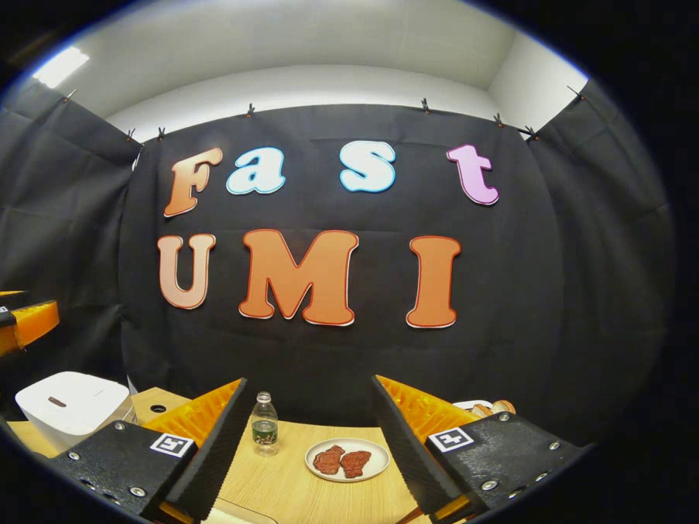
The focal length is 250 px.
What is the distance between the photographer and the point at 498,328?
2.311 feet

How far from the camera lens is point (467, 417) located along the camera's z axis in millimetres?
85

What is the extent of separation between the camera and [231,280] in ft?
2.49

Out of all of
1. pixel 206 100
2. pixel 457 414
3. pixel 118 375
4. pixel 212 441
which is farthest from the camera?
pixel 206 100

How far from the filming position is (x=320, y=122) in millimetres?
844

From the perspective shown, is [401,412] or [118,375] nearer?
[401,412]

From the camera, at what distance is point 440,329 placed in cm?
71.3

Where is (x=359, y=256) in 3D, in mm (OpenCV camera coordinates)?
(31, -18, 750)

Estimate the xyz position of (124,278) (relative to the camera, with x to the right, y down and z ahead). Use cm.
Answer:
(-104.5, 7.8, 80.7)

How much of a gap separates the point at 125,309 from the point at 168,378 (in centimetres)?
43.7

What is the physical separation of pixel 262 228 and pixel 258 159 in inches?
13.23

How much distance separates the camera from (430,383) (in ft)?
2.25

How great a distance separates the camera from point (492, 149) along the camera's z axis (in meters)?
0.81

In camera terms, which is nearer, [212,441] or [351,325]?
[212,441]

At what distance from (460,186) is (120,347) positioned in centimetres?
168.6

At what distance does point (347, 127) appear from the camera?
83.5 cm

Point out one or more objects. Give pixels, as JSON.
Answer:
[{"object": "white plate", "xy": [346, 458]}, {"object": "clear bottle", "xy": [264, 424]}]

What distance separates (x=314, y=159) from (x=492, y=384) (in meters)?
1.11
